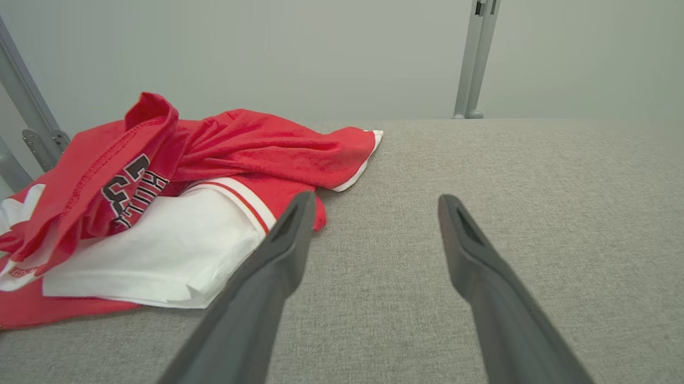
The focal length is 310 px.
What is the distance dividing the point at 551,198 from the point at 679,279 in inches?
4.09

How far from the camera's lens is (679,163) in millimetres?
303

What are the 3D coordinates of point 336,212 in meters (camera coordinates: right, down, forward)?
(-0.004, 0.018, 0.265)

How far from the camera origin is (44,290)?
19.5 centimetres

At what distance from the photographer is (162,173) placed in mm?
225

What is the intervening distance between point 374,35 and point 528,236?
541mm

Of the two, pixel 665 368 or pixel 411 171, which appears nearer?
pixel 665 368

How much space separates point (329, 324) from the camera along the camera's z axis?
190mm

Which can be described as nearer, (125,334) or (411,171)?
(125,334)

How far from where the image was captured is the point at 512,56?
666mm

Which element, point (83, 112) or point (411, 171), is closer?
point (411, 171)

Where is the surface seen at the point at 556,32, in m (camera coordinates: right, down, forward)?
(0.475, -0.355, 0.633)

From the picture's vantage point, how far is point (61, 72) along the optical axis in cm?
66.2

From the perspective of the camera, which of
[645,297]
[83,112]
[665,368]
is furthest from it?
[83,112]

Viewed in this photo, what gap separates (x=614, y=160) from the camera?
1.016 ft

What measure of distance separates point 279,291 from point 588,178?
0.333m

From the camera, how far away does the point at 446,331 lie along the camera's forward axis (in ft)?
0.595

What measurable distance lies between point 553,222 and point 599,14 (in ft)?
2.233

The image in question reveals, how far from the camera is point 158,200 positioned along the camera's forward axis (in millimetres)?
222

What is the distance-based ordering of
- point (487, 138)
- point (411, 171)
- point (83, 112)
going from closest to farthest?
point (411, 171)
point (487, 138)
point (83, 112)

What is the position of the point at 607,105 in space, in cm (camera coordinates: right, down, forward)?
(69.3, -22.8, 73.7)

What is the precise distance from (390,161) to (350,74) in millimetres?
417

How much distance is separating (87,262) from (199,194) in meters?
0.077
